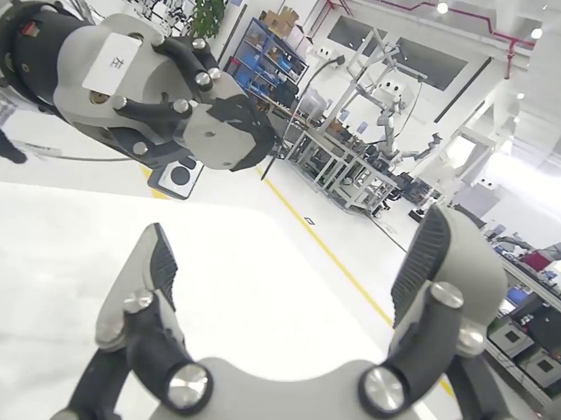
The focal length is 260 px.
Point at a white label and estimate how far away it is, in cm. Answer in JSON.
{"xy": [116, 56], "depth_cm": 15.0}
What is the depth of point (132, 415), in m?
0.241
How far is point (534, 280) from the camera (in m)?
2.551
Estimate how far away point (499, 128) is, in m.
5.692
